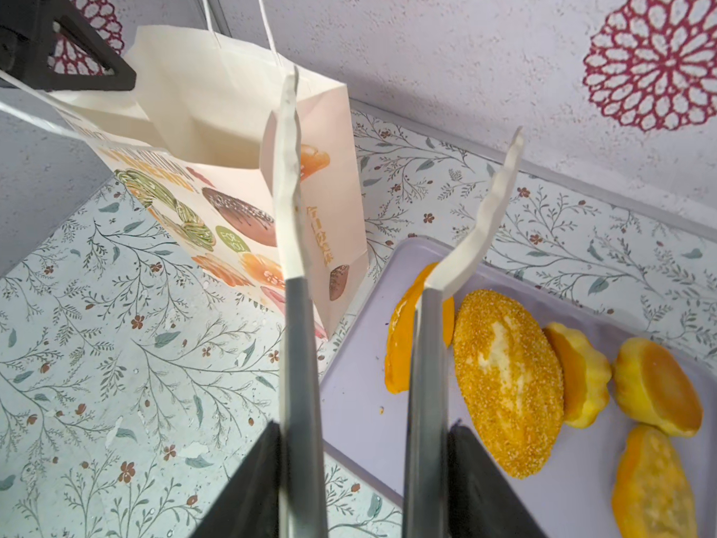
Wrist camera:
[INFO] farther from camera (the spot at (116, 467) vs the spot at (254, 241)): the spot at (116, 467)
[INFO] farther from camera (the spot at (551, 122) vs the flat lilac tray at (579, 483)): the spot at (551, 122)
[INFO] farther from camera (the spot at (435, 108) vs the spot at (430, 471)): the spot at (435, 108)
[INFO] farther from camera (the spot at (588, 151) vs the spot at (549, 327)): the spot at (588, 151)
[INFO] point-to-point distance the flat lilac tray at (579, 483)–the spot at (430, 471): 368 mm
